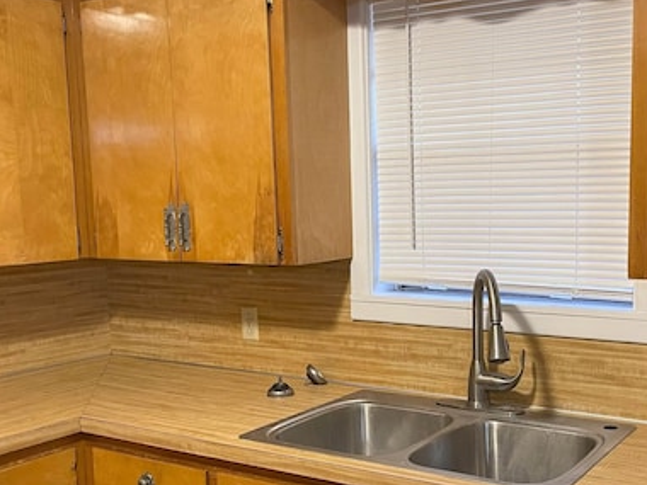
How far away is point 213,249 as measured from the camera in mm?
2384

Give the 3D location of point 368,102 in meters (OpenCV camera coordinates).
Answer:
(0.13, -0.40, 2.44)

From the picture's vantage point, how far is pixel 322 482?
1819 millimetres

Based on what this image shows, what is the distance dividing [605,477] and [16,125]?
6.18 ft

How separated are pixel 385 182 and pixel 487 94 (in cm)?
40

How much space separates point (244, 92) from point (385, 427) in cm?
98

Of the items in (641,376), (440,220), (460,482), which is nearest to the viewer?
(460,482)

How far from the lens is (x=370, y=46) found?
2448 millimetres

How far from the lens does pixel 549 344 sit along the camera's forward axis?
6.96 ft

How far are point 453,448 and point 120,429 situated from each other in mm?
850

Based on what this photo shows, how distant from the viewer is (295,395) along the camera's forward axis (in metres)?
2.38

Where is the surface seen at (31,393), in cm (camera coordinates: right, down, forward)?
(-86, 45, 255)

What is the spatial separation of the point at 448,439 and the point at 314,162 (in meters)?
0.85

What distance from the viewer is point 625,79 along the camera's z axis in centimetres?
201

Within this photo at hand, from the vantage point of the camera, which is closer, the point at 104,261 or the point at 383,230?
the point at 383,230

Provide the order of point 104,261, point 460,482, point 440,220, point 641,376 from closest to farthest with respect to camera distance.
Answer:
1. point 460,482
2. point 641,376
3. point 440,220
4. point 104,261

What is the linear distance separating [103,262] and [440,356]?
1.39 m

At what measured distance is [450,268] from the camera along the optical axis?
2353 mm

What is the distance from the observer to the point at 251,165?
229 centimetres

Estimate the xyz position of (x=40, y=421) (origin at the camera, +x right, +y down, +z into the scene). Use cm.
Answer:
(-73, 47, 223)

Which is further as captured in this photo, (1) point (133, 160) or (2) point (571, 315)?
(1) point (133, 160)

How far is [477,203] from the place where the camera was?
2.29 m

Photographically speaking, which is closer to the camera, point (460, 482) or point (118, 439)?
point (460, 482)
